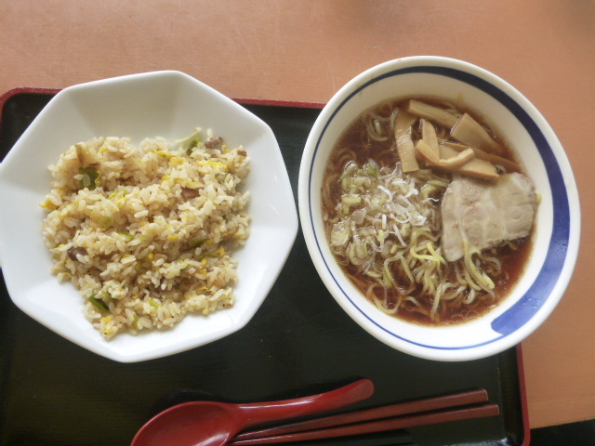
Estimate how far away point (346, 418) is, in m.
0.33
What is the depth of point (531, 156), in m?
0.28
